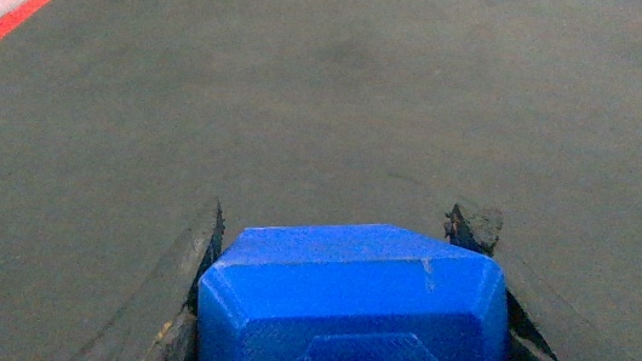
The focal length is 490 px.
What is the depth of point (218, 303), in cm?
6.6
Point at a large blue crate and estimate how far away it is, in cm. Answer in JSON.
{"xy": [307, 309], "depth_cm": 6.3}
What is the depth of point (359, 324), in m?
0.062
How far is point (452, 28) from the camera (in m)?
0.842
